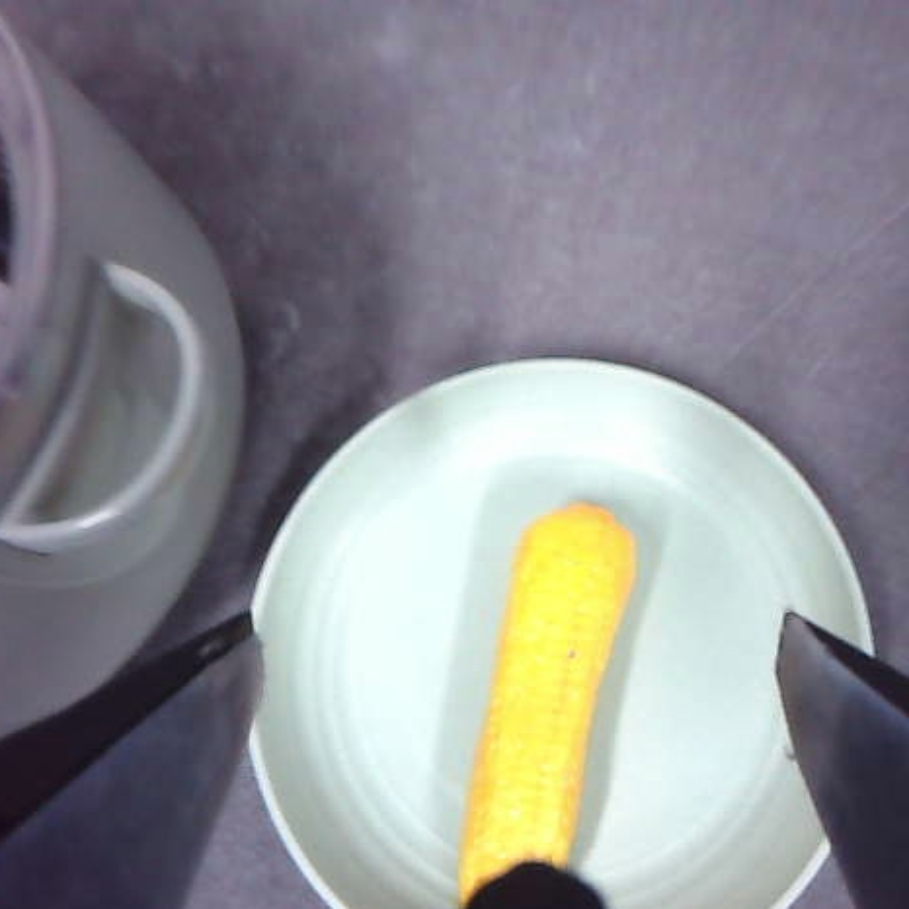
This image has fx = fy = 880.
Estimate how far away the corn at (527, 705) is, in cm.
27.4
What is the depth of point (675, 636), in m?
0.30
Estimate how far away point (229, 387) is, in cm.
28.7
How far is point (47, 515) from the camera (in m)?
0.21
